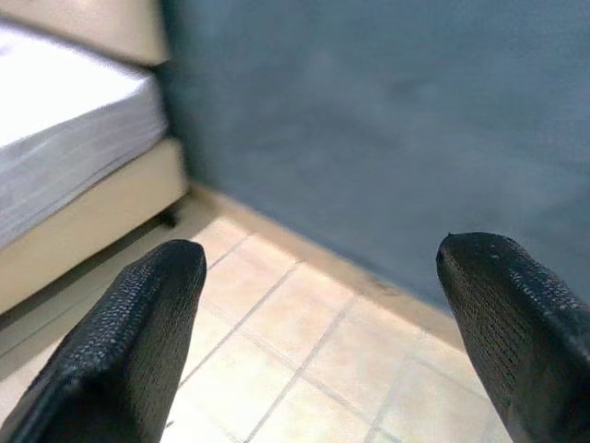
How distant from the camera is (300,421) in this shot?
76.2cm

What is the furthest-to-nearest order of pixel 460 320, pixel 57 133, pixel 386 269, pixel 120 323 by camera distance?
pixel 386 269
pixel 57 133
pixel 460 320
pixel 120 323

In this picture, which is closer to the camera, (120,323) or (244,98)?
(120,323)

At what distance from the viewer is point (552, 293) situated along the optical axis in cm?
6.6

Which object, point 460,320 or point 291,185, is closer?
point 460,320

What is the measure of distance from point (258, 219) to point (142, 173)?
326 mm

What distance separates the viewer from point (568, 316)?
0.061m

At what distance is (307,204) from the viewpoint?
0.913 m

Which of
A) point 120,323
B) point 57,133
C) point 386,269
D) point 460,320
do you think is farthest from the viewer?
point 386,269

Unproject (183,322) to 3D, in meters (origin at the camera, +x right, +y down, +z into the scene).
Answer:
(-0.026, 0.023, 0.085)

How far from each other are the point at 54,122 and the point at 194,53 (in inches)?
12.87

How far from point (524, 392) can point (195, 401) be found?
83.6 cm

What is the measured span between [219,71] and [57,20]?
1.426 ft

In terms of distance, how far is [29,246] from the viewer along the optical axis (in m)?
0.790

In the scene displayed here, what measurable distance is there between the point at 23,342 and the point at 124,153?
0.489 metres

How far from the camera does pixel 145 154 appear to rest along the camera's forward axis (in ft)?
3.063

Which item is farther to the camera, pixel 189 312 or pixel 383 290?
pixel 383 290

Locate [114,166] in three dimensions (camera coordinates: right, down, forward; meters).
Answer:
(-0.429, -0.127, 0.877)

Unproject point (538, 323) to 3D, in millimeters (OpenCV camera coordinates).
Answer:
(40, 17, 62)

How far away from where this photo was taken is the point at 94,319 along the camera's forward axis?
0.205 feet

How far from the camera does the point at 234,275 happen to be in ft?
3.287

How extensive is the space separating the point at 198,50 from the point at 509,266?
898 mm

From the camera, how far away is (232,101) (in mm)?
862
